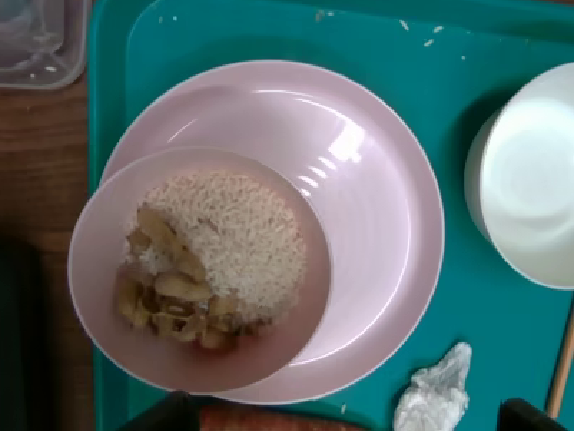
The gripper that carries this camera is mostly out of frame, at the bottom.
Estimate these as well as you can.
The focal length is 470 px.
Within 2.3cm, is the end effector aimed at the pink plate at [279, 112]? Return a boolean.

false

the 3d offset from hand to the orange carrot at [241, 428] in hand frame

left 6.0cm; down 13.2cm; forward 12.0cm

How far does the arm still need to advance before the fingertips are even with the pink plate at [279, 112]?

18.9cm

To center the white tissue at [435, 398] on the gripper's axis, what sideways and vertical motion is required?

right 5.4cm; down 13.5cm

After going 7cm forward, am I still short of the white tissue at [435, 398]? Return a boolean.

true

